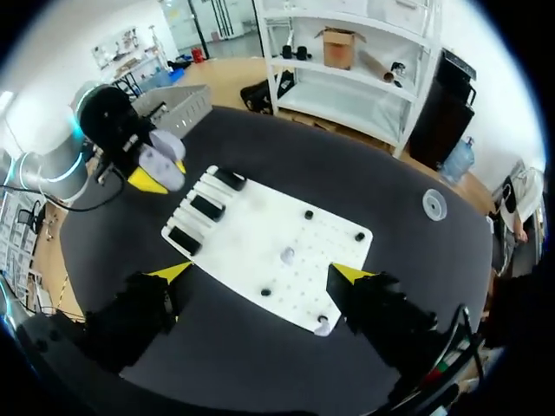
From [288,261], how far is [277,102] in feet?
5.130

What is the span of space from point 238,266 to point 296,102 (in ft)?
5.037

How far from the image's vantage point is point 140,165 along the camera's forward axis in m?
0.149

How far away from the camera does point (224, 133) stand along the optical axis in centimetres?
38.6

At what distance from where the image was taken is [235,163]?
13.06 inches

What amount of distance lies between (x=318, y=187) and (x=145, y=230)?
31.8cm

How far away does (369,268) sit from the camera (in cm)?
21.5

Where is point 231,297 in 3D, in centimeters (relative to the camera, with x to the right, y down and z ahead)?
(-4.7, 12.8, 21.9)

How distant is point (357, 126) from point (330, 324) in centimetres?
139.4

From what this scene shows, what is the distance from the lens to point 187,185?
0.321 m

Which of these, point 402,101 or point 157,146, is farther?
point 402,101

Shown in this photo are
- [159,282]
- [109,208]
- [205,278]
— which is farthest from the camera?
[109,208]

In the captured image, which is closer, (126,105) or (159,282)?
(159,282)

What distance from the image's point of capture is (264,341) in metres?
0.187

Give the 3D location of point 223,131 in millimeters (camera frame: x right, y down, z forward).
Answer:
(-99, -162, 389)

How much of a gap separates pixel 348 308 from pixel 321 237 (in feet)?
0.560

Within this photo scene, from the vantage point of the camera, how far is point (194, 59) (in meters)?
2.953

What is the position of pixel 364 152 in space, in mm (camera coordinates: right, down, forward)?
(190, -96, 312)

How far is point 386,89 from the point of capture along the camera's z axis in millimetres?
802

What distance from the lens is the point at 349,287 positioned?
78 millimetres

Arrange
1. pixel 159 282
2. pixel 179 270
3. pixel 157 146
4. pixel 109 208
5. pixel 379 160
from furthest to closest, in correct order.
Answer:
pixel 109 208, pixel 379 160, pixel 157 146, pixel 179 270, pixel 159 282

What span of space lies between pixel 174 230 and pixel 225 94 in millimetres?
2226

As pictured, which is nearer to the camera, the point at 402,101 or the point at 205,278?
the point at 205,278
